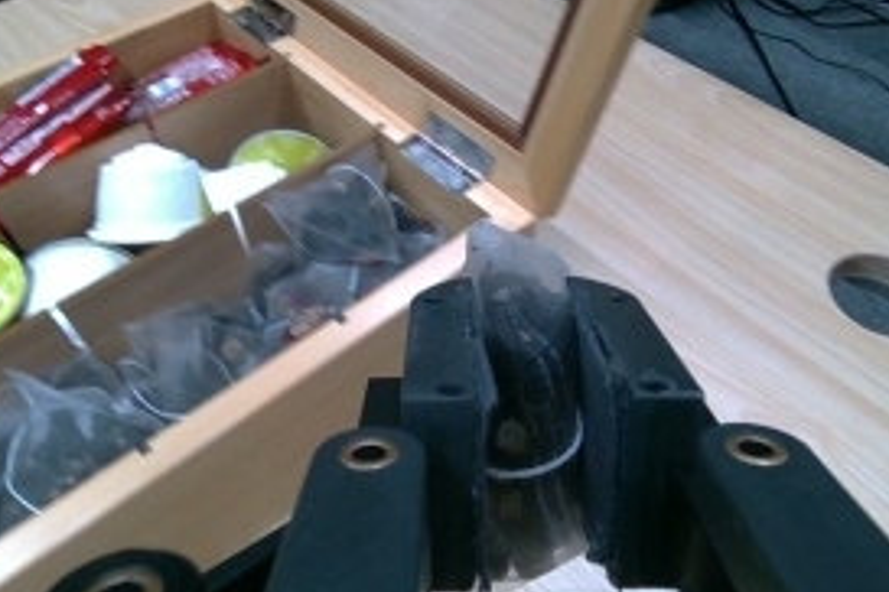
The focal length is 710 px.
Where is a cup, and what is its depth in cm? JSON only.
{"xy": [151, 196], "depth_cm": 27.3}
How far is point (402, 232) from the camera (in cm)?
28.3
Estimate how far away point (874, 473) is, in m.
0.273
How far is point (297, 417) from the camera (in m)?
0.229
